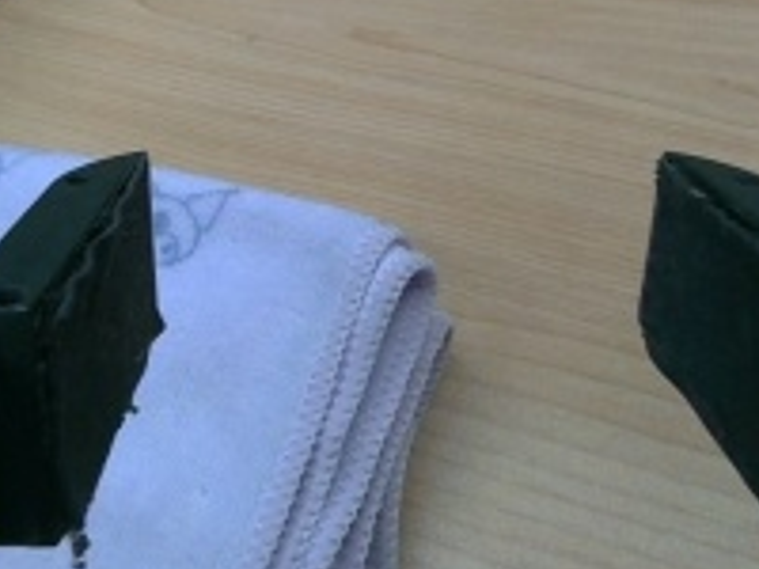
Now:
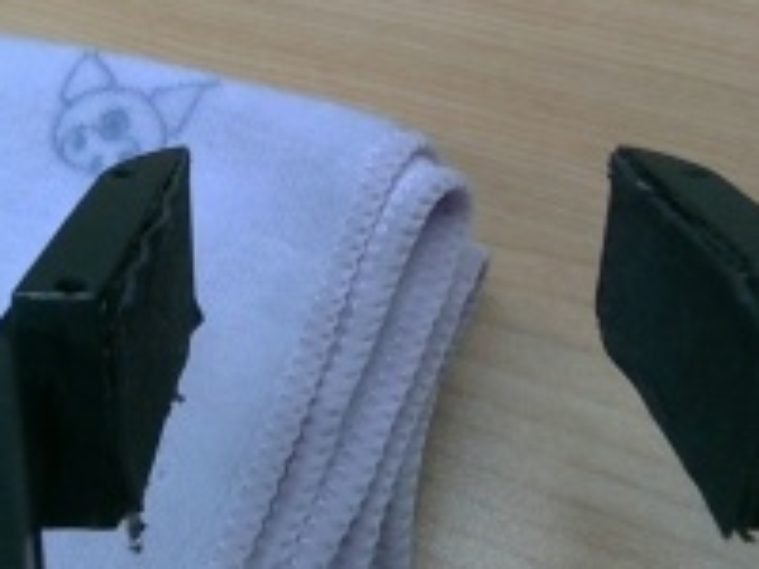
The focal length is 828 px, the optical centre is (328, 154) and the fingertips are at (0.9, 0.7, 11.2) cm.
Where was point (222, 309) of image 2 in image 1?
[247, 364]
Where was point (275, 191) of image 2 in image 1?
[286, 274]
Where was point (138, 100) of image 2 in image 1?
[176, 204]
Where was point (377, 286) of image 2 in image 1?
[366, 343]
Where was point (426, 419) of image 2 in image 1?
[407, 448]
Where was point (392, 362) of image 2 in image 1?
[379, 402]
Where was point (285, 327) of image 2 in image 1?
[297, 376]
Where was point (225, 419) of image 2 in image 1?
[252, 445]
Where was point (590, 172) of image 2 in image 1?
[534, 256]
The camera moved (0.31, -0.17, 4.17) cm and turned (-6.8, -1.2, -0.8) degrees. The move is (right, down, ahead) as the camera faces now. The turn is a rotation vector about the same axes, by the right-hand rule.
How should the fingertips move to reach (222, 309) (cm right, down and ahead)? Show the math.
In image 1: (247, 364)
Lens distortion: small
With the camera's turn undone = (247, 364) rotated by (6.8, 1.2, 0.8) degrees = (264, 261)
Shift in y = 261 - 309 = -48 px
Pixels from centre = 261 - 154 = 107 px
Depth = (focal length · move down - pixels from centre · move ahead) / shift = (828 · (-0.17) - 107 · 4.17) / (-48) = (-140.76 - 446.19) / (-48) = -586.95 / (-48) = 12.2 cm
Right of the camera = (x - centre x) · depth / focal length = (222 - 328) · 12.2 / 828 = -1.6 cm
Down from the camera = (y - centre y) · depth / focal length = (309 - 154) · 12.2 / 828 = 2.3 cm
From the fingertips = (right, down, depth) - fingertips = (-1.6, 2.3, 12.2) - (0.9, 0.7, 11.2) = (-2.5, 1.6, 1.0) cm
Between the fingers? no
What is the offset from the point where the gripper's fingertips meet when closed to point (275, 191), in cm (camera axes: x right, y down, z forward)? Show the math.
In image 1: (286, 274)
Lens distortion: small
With the camera's turn undone = (286, 274) rotated by (6.8, 1.2, 0.8) degrees = (303, 174)
Shift in x = 303 - 275 = 28 px
Pixels from centre = 303 - 328 = -25 px
Depth = (focal length · move right - pixels from centre · move ahead) / shift = (828 · 0.31 - (-25) · 4.17) / 28 = (256.68 - (-104.25)) / 28 = 360.93 / 28 = 12.9 cm
Right of the camera = (x - centre x) · depth / focal length = (275 - 328) · 12.9 / 828 = -0.8 cm
Down from the camera = (y - centre y) · depth / focal length = (191 - 154) · 12.9 / 828 = 0.6 cm
From the fingertips = (right, down, depth) - fingertips = (-0.8, 0.6, 12.9) - (0.9, 0.7, 11.2) = (-1.7, -0.1, 1.7) cm
Between the fingers? no
